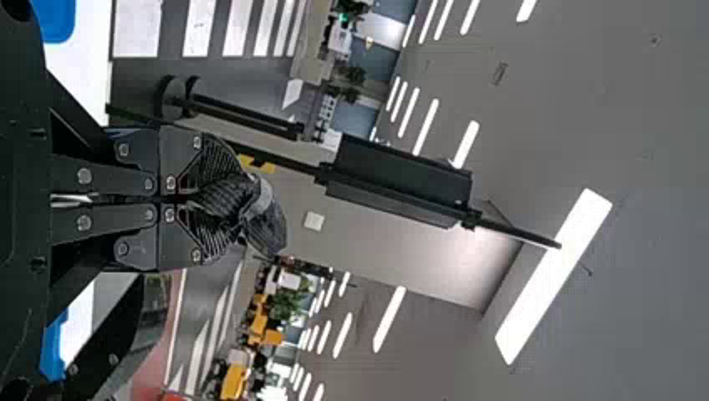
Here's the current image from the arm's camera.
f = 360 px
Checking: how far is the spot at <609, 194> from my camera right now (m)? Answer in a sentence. In this image, the depth of the spot at <609, 194> is roughly 2.0 m.
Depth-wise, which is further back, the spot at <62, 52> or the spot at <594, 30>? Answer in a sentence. When the spot at <62, 52> and the spot at <594, 30> are compared by camera distance, the farther is the spot at <594, 30>.
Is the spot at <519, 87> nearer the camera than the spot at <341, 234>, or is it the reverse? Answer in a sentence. Of the spot at <519, 87> and the spot at <341, 234>, nearest the camera position is the spot at <341, 234>.
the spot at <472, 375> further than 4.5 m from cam no
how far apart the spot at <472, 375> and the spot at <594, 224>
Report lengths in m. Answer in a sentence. The distance separating the spot at <472, 375> and the spot at <594, 224> is roughly 1.5 m.
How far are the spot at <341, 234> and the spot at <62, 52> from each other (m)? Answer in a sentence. distance from the spot at <341, 234> to the spot at <62, 52> is roughly 2.2 m
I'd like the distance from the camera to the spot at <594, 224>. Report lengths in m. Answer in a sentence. The estimated depth of the spot at <594, 224> from the camera is 2.0 m.
